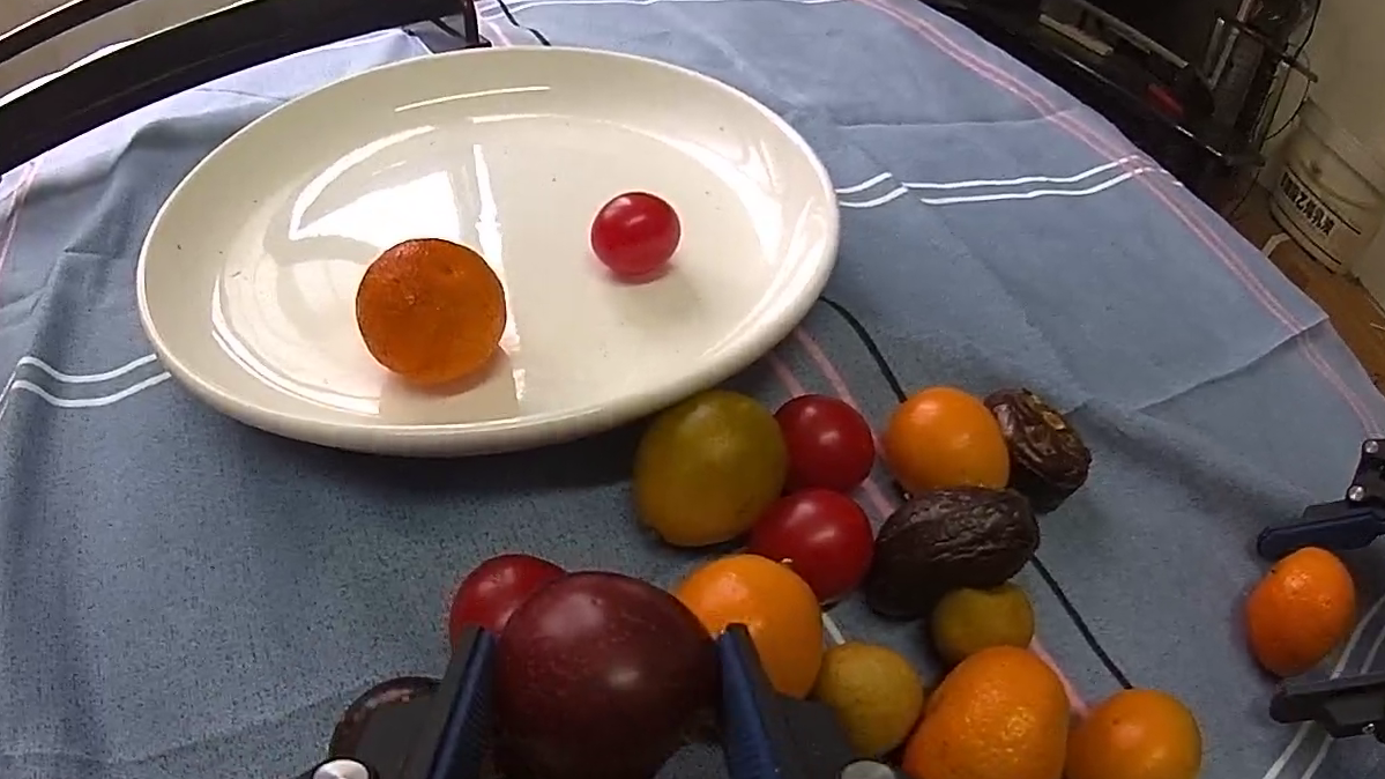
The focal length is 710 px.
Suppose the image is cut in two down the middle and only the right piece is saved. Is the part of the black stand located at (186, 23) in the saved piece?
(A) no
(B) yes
A
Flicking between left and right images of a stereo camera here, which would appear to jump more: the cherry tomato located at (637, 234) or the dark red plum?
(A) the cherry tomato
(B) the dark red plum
B
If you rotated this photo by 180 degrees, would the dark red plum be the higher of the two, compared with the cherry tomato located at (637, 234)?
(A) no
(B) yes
B
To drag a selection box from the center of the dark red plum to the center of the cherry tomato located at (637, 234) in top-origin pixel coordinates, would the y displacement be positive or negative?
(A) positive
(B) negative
B
